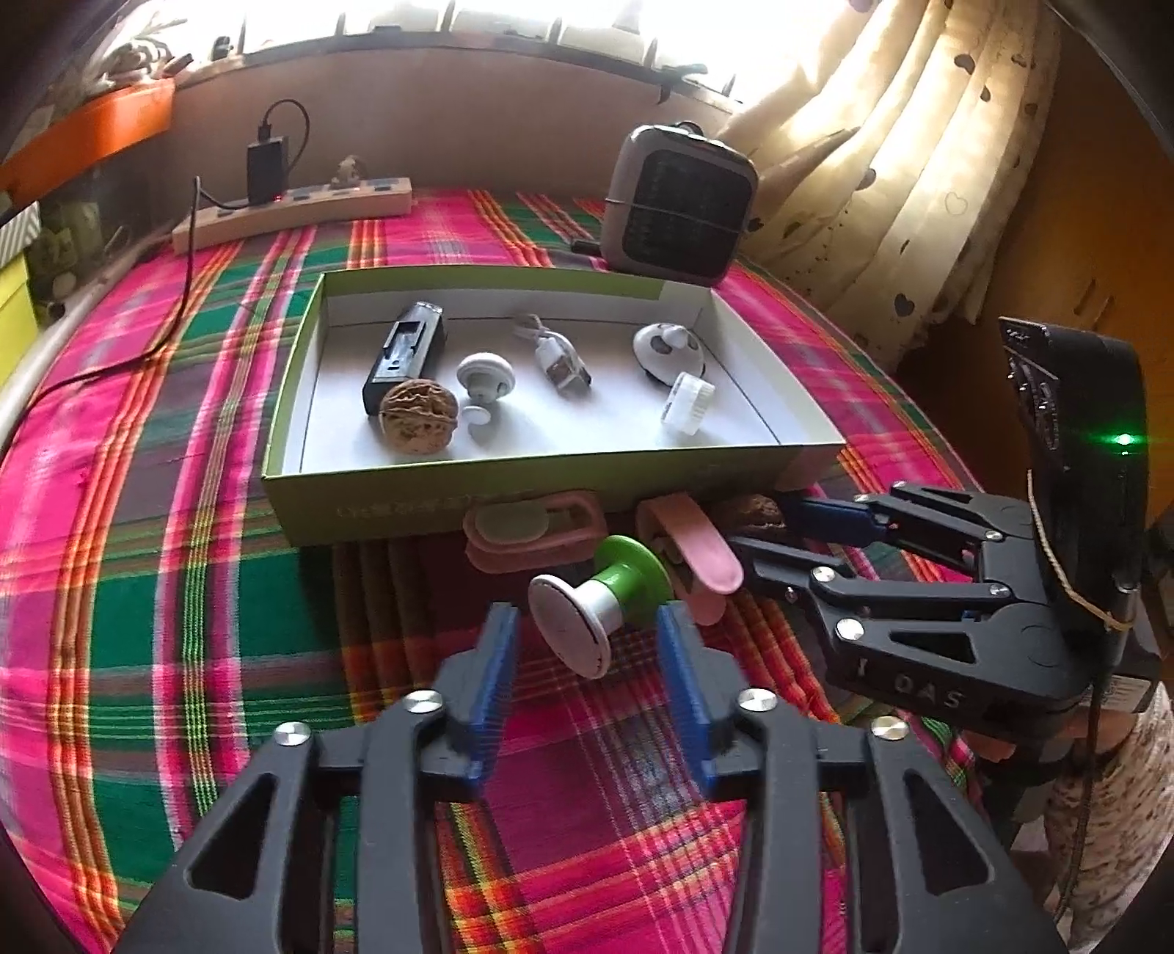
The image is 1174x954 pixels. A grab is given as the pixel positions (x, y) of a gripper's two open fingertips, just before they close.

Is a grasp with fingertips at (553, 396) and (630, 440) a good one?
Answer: No

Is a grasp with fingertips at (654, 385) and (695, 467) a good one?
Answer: Yes

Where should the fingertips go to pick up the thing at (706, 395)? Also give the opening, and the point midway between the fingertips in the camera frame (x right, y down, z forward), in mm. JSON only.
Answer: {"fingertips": [[641, 404], [715, 442]], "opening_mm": 41, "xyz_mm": [44, -37, 215]}

